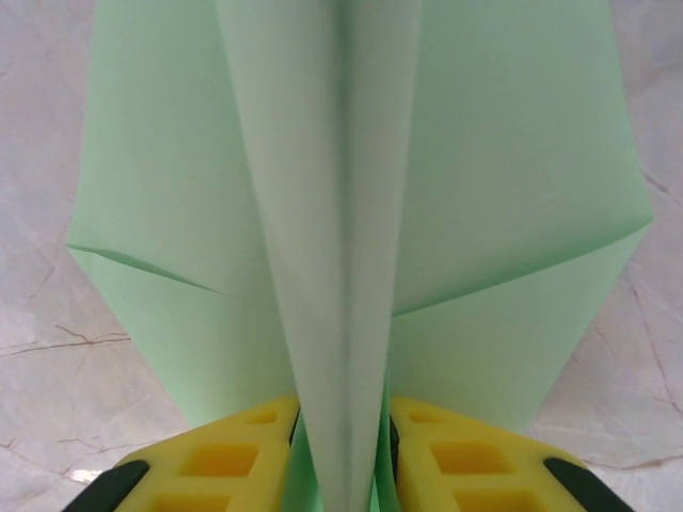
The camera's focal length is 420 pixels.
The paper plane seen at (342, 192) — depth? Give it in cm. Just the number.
8
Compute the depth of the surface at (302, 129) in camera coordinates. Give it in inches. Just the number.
3
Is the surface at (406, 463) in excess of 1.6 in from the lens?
Yep
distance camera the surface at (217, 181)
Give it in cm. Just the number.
8
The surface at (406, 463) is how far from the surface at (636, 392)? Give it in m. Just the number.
0.06
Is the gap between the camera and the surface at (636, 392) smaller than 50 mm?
Nope
